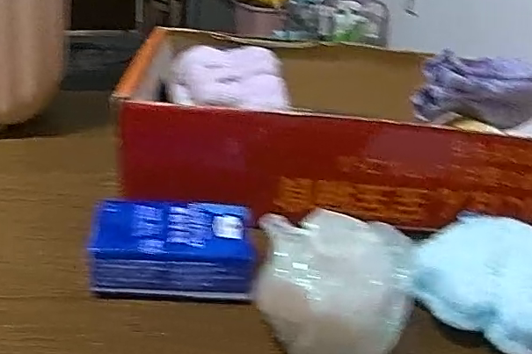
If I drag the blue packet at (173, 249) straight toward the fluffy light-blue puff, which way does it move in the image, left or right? right
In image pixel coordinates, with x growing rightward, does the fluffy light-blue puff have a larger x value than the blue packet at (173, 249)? yes
